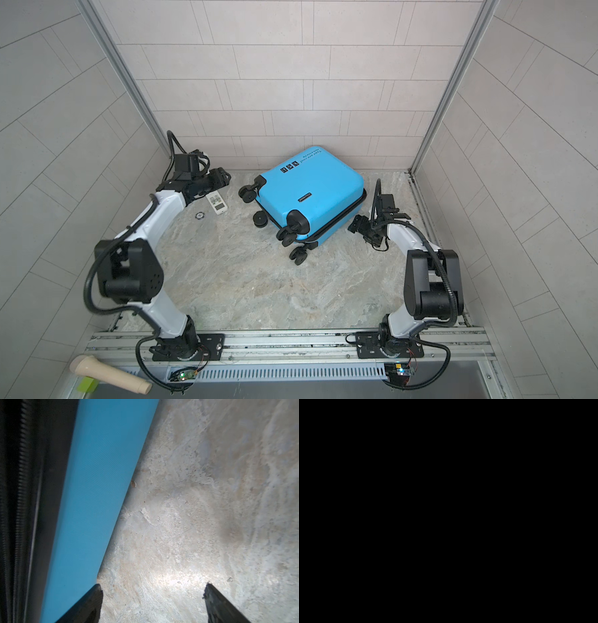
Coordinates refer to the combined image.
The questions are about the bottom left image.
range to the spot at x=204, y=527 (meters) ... 0.13
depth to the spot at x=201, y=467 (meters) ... 0.12
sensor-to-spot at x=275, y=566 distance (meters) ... 0.10
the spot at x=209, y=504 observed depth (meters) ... 0.13
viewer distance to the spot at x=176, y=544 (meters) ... 0.15
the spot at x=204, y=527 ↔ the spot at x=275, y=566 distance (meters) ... 0.06
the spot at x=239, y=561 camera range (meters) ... 0.12
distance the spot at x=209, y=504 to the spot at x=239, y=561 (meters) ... 0.06
